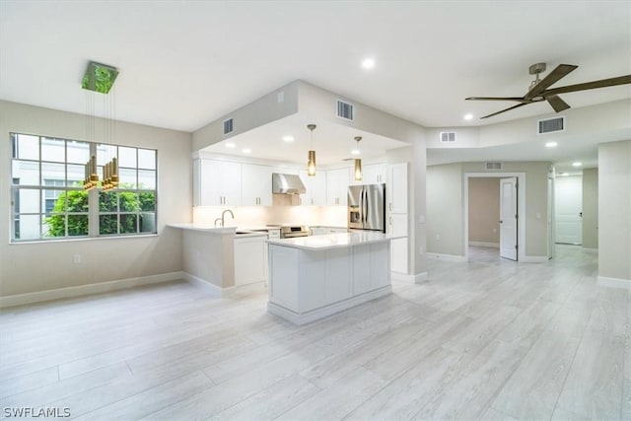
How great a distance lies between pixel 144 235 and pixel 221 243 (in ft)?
5.99

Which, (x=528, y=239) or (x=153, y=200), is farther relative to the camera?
(x=528, y=239)

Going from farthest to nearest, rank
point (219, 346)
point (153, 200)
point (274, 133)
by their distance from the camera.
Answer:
point (153, 200)
point (274, 133)
point (219, 346)

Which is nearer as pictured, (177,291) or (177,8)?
(177,8)

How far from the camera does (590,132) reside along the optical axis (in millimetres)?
4363

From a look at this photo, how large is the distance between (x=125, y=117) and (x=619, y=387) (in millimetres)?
6691

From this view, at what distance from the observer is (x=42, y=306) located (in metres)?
4.05

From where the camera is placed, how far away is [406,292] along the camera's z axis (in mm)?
4660

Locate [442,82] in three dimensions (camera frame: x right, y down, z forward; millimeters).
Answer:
(1515, -1533, 3480)

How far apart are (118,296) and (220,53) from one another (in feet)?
12.9

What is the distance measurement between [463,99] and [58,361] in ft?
17.6

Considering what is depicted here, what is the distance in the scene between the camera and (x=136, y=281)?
513 centimetres

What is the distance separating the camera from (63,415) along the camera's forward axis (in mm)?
1946

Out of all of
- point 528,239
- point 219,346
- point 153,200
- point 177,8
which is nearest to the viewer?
point 177,8

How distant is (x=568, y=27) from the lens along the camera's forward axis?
243 cm

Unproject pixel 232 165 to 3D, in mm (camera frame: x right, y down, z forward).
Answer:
(-1661, -904, 5801)

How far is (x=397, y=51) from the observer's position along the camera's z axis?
110 inches

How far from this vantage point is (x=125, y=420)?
189 centimetres

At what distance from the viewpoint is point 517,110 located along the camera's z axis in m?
4.48

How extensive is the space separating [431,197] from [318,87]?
5.41 metres

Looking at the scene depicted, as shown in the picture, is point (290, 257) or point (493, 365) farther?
point (290, 257)

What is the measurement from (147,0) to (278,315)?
131 inches

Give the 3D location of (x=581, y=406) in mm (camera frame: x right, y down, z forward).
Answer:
(1848, 1364, 2023)
